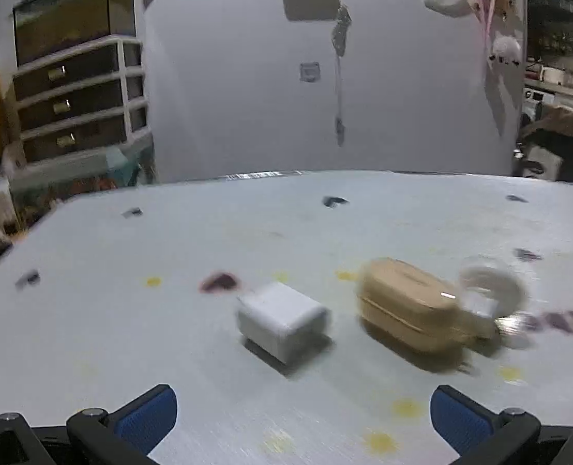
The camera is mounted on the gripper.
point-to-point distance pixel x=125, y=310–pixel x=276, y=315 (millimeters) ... 135
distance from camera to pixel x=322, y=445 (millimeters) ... 167
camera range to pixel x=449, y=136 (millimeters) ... 1074
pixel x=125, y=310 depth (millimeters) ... 281
